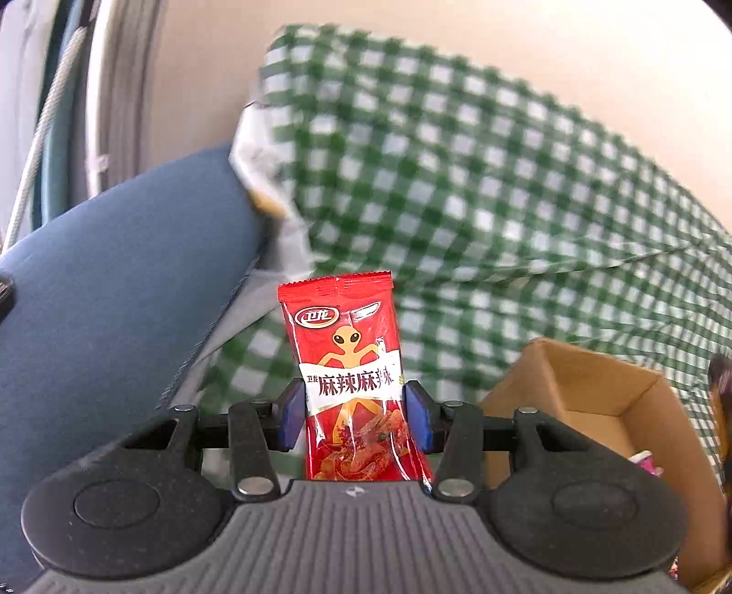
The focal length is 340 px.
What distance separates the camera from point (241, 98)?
0.617m

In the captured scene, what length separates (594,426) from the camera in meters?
0.387

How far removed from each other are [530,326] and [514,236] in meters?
0.167

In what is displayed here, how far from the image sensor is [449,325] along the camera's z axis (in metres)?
0.522

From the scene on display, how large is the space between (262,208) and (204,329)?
17.1cm

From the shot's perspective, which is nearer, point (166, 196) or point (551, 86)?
point (166, 196)

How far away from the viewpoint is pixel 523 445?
7.1cm

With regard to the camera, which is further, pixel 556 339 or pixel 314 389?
pixel 556 339

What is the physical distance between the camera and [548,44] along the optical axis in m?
0.472

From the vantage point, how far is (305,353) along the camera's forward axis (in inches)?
6.28

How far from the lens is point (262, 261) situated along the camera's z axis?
46.3 cm

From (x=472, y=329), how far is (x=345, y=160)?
1.094 feet

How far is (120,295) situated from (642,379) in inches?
24.54

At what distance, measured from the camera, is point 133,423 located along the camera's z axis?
0.207 m

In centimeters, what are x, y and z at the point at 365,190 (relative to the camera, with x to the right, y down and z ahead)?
(1.3, -18.0, 51.0)

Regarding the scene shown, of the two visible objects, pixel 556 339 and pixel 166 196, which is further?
pixel 556 339

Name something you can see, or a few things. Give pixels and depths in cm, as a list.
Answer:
- red snack packet [349, 375]: 15.6 cm
- open cardboard box [589, 411]: 40.2 cm
- blue cushion [114, 297]: 20.0 cm

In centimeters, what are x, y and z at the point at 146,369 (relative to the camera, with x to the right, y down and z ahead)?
(-16.2, 4.9, 22.3)
